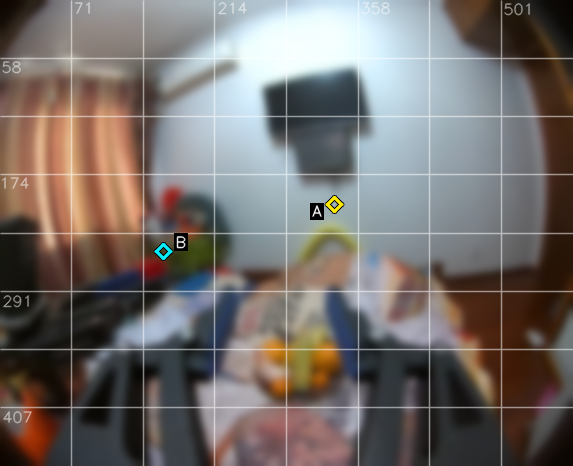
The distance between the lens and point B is 1.70 m.
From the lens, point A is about 1.61 m away.
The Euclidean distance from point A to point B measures 1.44 m.
